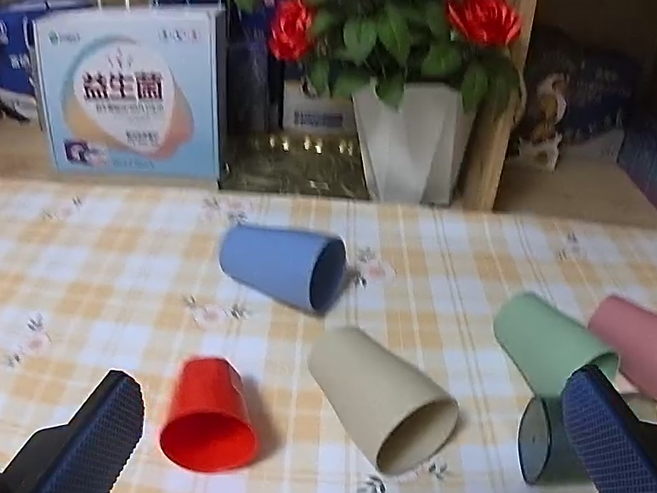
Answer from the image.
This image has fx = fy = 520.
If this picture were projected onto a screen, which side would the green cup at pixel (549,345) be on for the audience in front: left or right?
Right.
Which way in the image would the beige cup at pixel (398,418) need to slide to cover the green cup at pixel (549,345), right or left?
Right.
